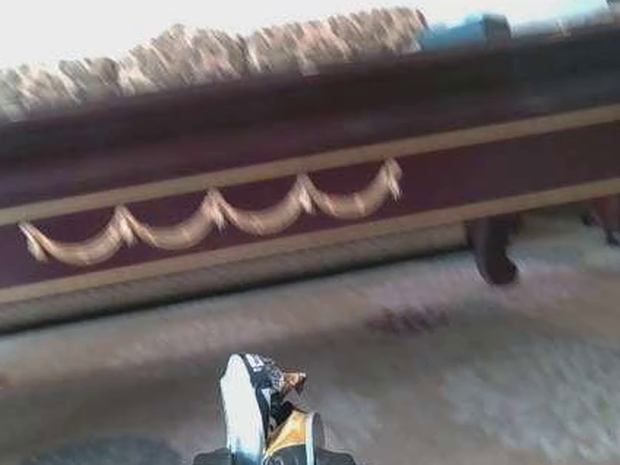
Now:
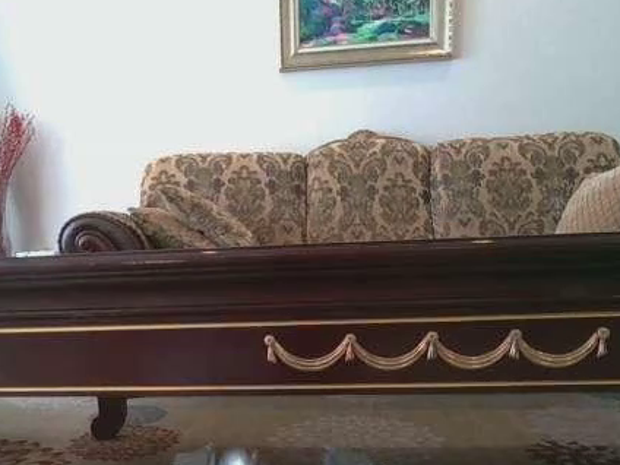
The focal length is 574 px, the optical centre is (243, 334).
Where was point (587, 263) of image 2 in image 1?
[366, 93]
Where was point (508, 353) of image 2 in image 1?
[304, 209]
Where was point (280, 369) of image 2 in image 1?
[54, 267]
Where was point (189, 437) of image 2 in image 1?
[21, 378]
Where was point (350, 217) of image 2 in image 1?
hidden
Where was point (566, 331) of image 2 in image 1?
[355, 172]
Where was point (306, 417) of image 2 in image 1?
[149, 334]
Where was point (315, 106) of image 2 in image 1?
out of view
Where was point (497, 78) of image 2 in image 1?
out of view
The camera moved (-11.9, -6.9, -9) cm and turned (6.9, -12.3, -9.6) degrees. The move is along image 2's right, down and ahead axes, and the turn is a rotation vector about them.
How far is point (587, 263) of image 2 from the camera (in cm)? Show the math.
Match in image 1: (366, 93)
Lens distortion: small
Corrected for the turn = (366, 93) rotated by (-6.9, 12.3, 9.6) degrees = (530, 190)
Disparity in y = 190 - 263 = -73 px
Pixels from centre = 190 - 334 = -144 px
Depth = (focal length * move down - pixels from centre * move ahead) / disparity = (574 * (-6.9) - (-144) * (-9)) / (-73) = (-3960.6 - 1296) / (-73) = -5256.6 / (-73) = 72.0 cm
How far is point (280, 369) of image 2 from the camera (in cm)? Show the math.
Match in image 1: (54, 267)
Lens distortion: small
Corrected for the turn = (54, 267) rotated by (-6.9, 12.3, 9.6) degrees = (191, 319)
Disparity in x = 191 - 280 = -89 px
Pixels from centre = 191 - 243 = -52 px
Depth = (focal length * move right - pixels from centre * move ahead) / disparity = (574 * (-11.9) - (-52) * (-9)) / (-89) = (-6830.6 - 468) / (-89) = -7298.6 / (-89) = 82.0 cm
